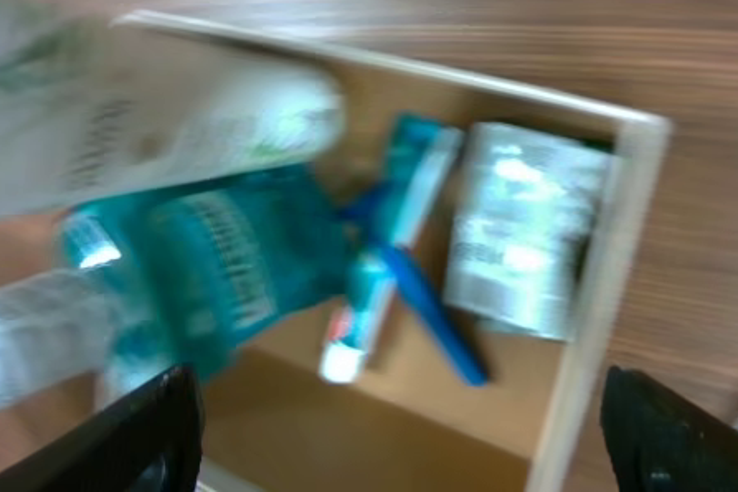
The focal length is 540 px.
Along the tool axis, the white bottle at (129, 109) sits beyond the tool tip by 7 centimeters.
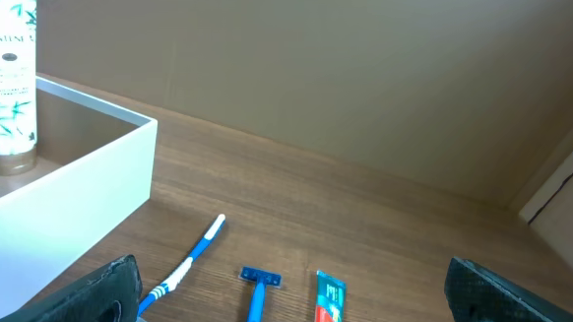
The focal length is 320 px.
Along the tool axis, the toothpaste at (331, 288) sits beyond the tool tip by 17 centimeters.
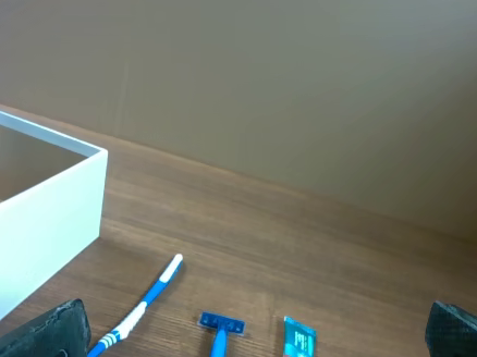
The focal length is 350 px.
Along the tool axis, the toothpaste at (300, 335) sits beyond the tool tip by 17 centimeters.
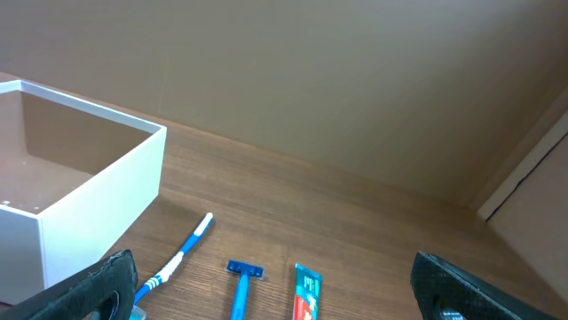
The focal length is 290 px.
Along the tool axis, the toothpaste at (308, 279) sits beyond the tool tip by 17 centimeters.
